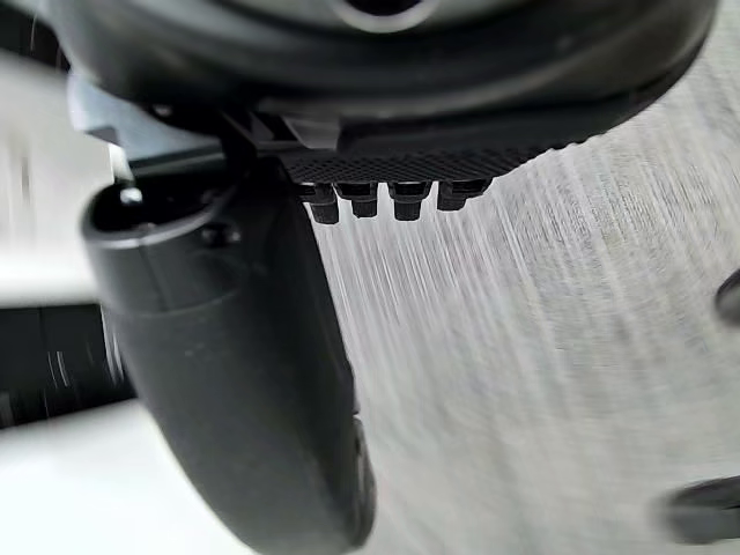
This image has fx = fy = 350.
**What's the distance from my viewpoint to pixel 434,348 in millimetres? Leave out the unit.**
653

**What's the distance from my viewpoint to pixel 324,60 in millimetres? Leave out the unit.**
43

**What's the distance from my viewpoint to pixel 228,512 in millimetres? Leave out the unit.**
68

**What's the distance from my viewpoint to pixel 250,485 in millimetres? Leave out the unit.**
64

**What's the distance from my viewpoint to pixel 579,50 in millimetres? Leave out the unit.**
46

